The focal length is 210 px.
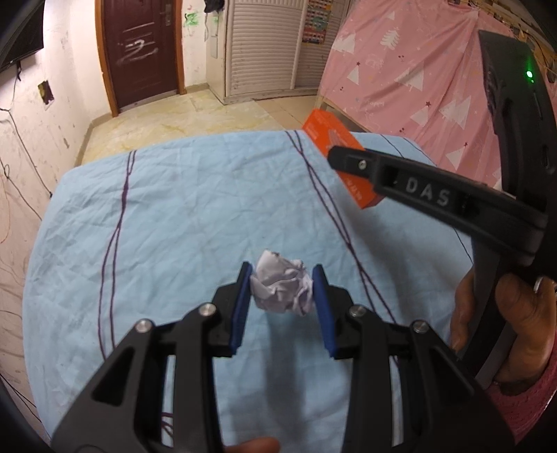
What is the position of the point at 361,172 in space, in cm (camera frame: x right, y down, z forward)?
(5.1, -3.0, 12.8)

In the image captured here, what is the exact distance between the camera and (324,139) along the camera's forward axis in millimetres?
163

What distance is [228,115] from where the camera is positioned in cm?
169.8

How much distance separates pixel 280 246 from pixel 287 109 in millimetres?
2031

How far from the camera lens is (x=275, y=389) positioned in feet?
0.342

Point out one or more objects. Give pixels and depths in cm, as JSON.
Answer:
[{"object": "crumpled paper ball", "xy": [282, 288], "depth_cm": 10.9}, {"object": "blue sheet", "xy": [174, 209], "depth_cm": 17.5}]

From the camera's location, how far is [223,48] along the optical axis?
4.443ft

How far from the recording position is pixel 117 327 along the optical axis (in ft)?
0.348

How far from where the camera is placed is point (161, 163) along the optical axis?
205 millimetres

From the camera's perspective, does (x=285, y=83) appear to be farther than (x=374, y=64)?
Yes

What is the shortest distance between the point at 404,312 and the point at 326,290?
10.5 cm

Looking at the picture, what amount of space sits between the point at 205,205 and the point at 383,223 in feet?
0.561

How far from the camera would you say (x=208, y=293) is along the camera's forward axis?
0.453 ft

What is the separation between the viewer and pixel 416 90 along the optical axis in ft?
3.197

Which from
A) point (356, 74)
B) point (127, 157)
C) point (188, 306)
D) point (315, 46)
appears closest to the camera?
point (188, 306)

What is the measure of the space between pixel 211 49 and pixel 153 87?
2.533 feet

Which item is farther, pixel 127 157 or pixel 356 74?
pixel 356 74

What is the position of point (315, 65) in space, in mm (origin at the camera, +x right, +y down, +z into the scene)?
(383, -1732, 1927)
